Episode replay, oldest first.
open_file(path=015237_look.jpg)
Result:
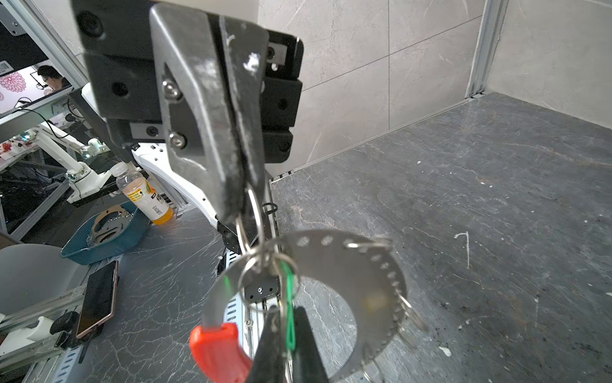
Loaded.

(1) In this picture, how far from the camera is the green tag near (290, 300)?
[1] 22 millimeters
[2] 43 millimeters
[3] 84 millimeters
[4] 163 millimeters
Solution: [3]
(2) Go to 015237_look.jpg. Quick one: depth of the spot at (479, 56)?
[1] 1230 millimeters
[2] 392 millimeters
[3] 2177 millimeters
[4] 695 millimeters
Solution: [4]
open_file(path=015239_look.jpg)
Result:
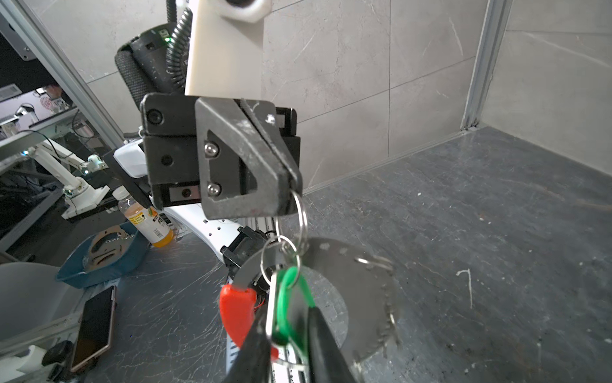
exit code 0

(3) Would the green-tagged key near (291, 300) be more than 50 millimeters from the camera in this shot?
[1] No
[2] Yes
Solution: [2]
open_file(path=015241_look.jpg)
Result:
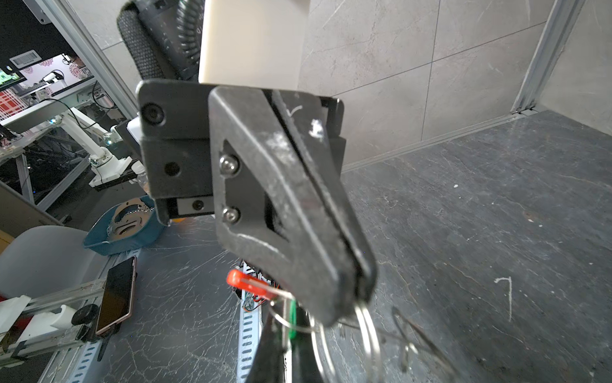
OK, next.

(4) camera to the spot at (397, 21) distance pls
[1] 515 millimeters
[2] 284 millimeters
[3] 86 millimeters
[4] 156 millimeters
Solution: [1]
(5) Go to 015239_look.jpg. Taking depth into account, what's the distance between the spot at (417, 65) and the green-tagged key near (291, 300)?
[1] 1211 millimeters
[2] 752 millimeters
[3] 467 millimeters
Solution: [2]
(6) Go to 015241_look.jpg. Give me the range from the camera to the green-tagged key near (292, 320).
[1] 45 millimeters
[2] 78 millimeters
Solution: [2]
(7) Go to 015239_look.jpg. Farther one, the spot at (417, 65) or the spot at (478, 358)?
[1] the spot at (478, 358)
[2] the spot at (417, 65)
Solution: [2]
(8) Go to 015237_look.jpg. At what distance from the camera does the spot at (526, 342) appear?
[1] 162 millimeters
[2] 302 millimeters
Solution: [2]
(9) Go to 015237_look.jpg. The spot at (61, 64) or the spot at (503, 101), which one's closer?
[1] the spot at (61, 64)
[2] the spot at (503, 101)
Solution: [1]
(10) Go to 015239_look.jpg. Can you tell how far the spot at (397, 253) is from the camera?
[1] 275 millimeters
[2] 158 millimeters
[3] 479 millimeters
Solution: [3]
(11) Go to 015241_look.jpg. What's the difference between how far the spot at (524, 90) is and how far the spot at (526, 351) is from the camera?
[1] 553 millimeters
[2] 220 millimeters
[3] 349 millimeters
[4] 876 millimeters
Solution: [3]
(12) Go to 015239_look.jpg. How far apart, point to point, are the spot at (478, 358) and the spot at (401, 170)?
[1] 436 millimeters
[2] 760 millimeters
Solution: [1]
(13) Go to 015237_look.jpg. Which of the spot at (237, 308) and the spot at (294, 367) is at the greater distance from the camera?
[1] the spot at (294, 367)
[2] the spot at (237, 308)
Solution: [2]
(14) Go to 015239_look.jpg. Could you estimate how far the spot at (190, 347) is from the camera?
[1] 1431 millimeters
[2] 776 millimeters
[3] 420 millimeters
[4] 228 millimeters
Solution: [3]
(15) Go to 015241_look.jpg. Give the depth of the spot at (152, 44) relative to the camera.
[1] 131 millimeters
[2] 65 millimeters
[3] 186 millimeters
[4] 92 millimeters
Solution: [1]
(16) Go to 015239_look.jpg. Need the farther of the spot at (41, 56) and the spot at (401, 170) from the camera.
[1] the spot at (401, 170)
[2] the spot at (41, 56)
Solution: [1]
